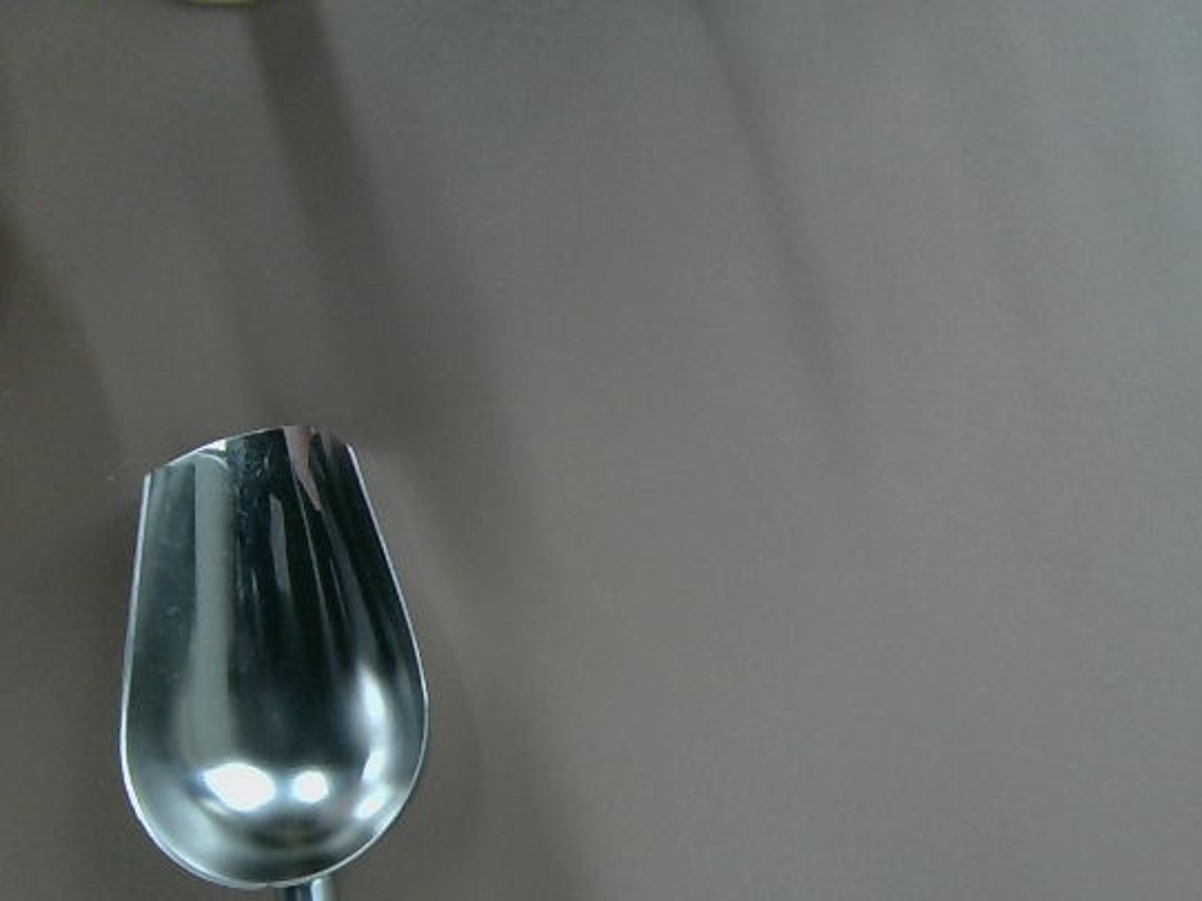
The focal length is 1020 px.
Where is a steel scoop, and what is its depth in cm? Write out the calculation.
Location: (265, 666)
Edge pixels: (120, 745), (426, 745)
Apparent size = 426 - 120 = 306 px
Physical size ≈ 9.7 cm
Depth = focal length × physical size / apparent size = 1020 × 9.7 / 306 = 32.3 cm
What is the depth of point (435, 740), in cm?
36.5
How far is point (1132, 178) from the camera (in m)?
0.359
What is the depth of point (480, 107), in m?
0.357
